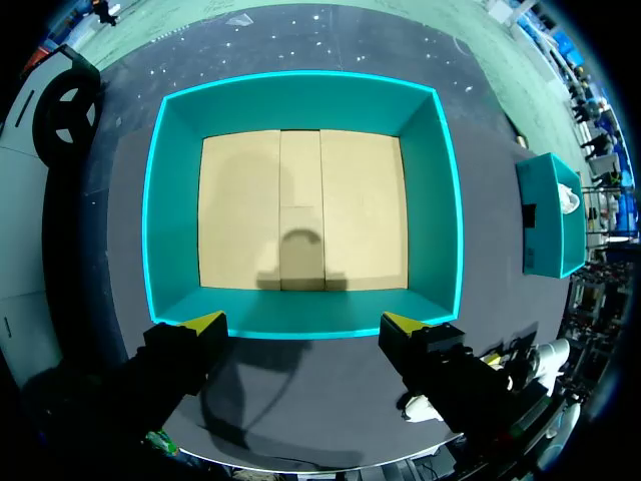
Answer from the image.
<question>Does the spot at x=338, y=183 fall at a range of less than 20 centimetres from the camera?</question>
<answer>no</answer>
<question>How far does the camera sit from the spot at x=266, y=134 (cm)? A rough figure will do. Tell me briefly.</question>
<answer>The camera is separated from the spot at x=266, y=134 by 32 centimetres.</answer>
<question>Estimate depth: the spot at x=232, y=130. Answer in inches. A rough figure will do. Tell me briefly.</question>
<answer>The camera sees the spot at x=232, y=130 at a depth of 12 inches.</answer>
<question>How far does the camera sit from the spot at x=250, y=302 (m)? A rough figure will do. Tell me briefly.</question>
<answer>The distance between the lens and the spot at x=250, y=302 is 0.27 metres.</answer>
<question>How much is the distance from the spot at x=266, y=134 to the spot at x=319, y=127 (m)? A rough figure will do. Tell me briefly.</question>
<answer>The spot at x=266, y=134 and the spot at x=319, y=127 are 0.09 metres apart.</answer>
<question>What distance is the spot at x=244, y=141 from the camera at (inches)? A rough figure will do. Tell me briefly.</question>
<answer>The distance between the lens and the spot at x=244, y=141 is 13 inches.</answer>
